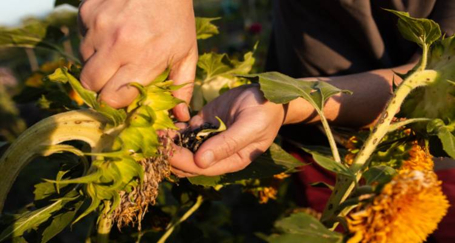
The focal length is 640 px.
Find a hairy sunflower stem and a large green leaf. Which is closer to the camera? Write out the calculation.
Hairy sunflower stem: pixel (375, 140), depth: about 66.2 cm
Large green leaf: pixel (255, 169), depth: about 77.2 cm
Comparison: 66.2 < 77.2
Closer: hairy sunflower stem
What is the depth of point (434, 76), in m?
0.68
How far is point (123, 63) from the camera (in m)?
0.69
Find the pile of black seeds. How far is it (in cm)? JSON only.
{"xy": [192, 137], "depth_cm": 78.4}
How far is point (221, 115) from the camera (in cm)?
81.2
